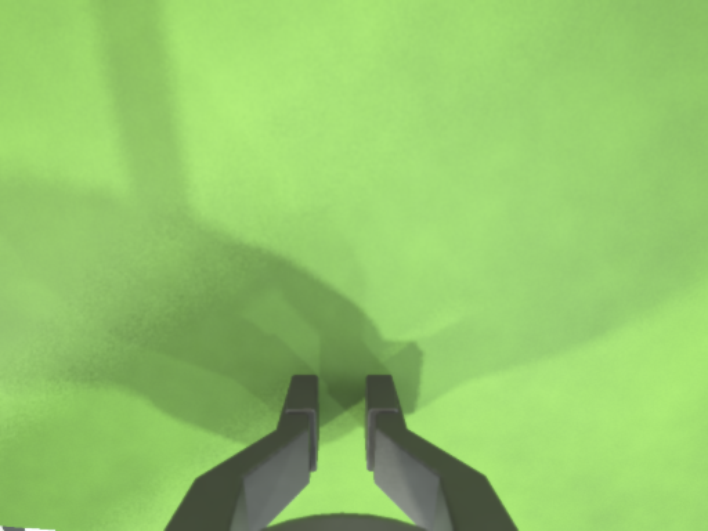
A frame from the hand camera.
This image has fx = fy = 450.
Query: Quick check: how far is the spot at pixel (x=400, y=318) from the spot at pixel (x=483, y=17) in cm?
Result: 8.7 centimetres
Query: What depth does the camera see the spot at pixel (x=242, y=38) at in cm?
Result: 11.0 centimetres
Query: What's the 3D distance the spot at pixel (x=556, y=199) to the spot at pixel (x=560, y=67) in cm?
Result: 3.6 centimetres
Query: I'm trying to figure out if the spot at pixel (x=400, y=318) or the spot at pixel (x=560, y=67) is closer to the camera. Which?
Result: the spot at pixel (x=560, y=67)
Query: how far away is the spot at pixel (x=242, y=38) from the spot at pixel (x=669, y=64)
(in cm)
Result: 10.8 centimetres
Query: Need depth of the spot at pixel (x=483, y=17) from the camera. (in cm)
Result: 10.9 centimetres
